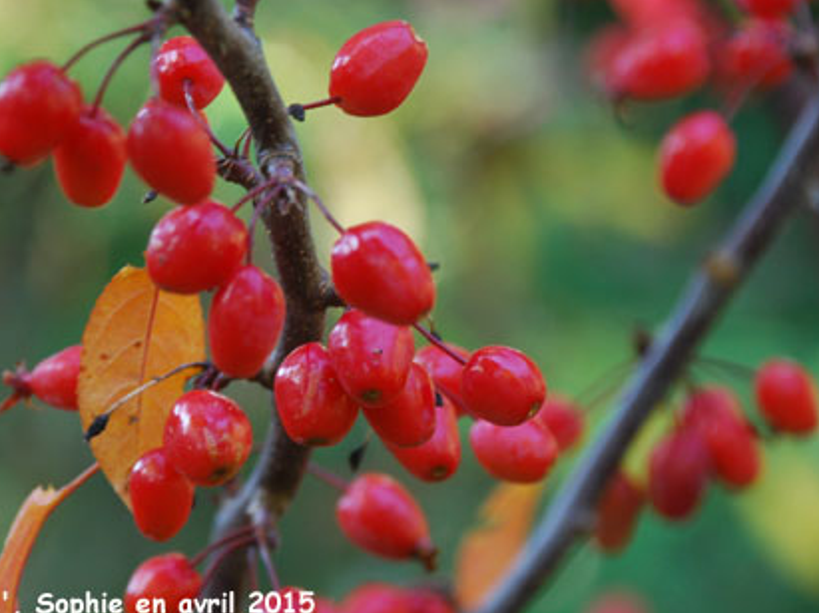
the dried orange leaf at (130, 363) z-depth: 9 in
